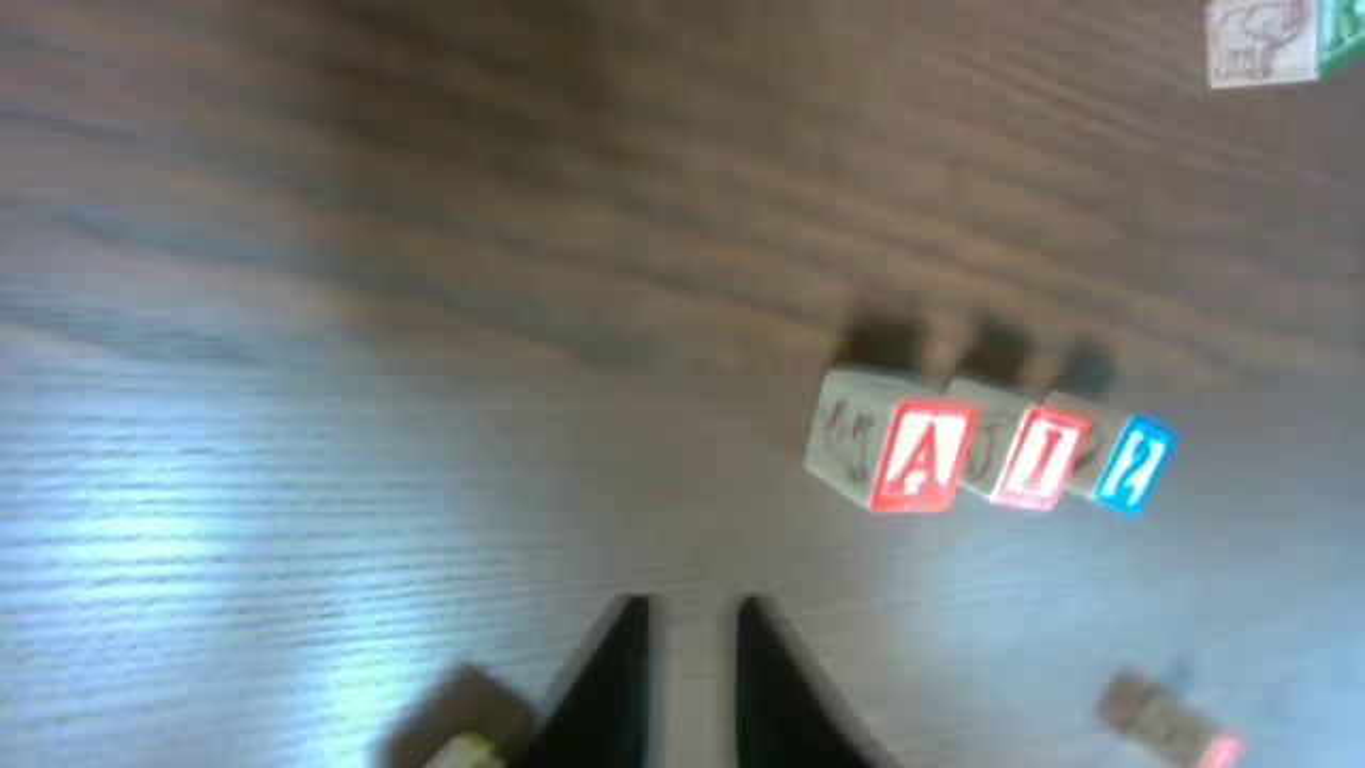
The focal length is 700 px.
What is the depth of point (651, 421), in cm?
17.9
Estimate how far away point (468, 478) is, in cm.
16.2
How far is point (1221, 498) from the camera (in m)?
0.317
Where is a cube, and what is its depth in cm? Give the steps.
Location: (888, 444)
Edge pixels: (814, 422), (962, 464)
Size in pixels = √((962 - 814)² + (464 - 422)²) = 154 px
Physical size ≈ 4.1 cm
Depth = focal length × physical size / size in pixels = 700 × 4.1 / 154 = 18.6 cm
